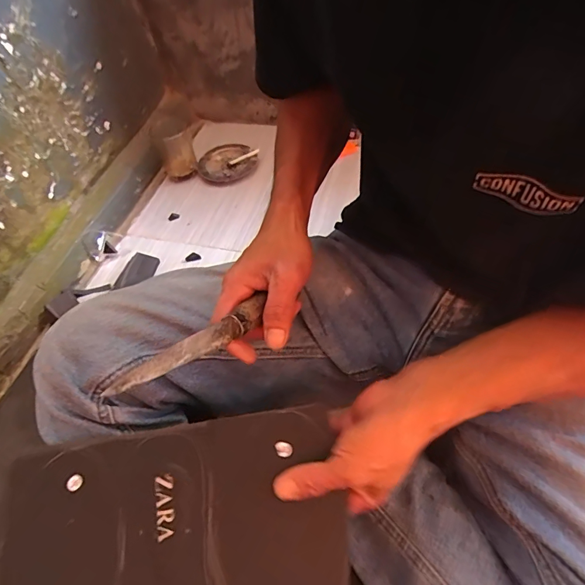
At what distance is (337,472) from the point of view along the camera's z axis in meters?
0.29

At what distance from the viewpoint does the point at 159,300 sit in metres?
0.39

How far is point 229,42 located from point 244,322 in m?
0.69

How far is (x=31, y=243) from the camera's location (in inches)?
24.64

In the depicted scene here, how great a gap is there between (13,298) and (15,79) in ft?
0.99

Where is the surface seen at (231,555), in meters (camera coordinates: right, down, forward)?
(-0.045, 0.194, 0.302)

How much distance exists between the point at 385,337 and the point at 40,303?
502 mm

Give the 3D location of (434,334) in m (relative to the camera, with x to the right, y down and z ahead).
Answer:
(0.129, 0.039, 0.371)

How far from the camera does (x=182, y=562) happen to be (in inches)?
11.93

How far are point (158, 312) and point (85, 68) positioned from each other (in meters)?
0.54

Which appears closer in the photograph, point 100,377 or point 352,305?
point 100,377

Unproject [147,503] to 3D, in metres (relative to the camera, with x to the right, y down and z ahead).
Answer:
(-0.113, 0.164, 0.318)

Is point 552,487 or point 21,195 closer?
point 552,487

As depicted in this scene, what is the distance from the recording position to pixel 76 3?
0.64m

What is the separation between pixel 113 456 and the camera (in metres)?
0.33

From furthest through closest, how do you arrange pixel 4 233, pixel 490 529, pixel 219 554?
1. pixel 4 233
2. pixel 490 529
3. pixel 219 554

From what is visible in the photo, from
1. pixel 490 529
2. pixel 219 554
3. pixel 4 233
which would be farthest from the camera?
pixel 4 233

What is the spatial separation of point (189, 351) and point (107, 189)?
1.866 feet

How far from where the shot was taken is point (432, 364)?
0.31m

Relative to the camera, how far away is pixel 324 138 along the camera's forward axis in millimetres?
394

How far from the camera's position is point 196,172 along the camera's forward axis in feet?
2.59

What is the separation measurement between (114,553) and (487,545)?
289 millimetres

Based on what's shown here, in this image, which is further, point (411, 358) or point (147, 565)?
point (411, 358)
